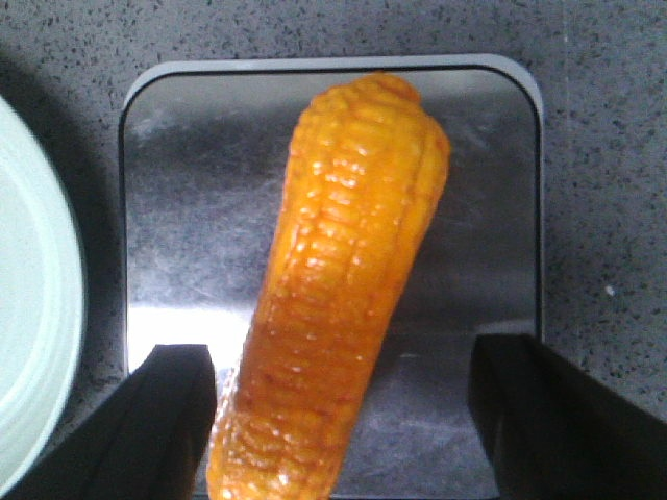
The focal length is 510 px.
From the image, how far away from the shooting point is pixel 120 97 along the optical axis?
20.6cm

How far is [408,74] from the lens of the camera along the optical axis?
6.77 inches

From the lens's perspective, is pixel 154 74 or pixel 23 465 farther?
pixel 23 465

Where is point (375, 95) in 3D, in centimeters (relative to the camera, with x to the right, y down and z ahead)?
(1.2, -3.8, 13.5)

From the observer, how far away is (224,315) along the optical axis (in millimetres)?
178

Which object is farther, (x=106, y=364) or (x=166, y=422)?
(x=106, y=364)

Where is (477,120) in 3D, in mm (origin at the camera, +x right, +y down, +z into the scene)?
(48, -39, 169)

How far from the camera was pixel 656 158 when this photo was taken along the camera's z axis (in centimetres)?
20.2

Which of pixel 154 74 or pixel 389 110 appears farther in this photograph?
pixel 154 74

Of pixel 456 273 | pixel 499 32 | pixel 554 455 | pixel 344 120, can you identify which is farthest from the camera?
pixel 499 32

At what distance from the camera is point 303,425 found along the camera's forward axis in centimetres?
13.7

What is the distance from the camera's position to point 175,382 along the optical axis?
3.64 inches

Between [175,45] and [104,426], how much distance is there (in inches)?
6.41

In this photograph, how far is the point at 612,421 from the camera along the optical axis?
0.251ft

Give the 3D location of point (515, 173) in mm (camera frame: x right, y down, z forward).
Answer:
(61, -21, 169)

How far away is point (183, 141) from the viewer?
177 millimetres

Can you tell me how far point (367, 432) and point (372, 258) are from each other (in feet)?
0.26

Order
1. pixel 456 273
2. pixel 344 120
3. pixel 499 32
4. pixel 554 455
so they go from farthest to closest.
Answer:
pixel 499 32 > pixel 456 273 > pixel 344 120 > pixel 554 455

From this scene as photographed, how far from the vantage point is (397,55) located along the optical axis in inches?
7.85

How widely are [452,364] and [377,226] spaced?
6.9 cm

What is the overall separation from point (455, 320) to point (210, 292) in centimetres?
8.5

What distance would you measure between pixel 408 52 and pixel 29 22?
155 millimetres
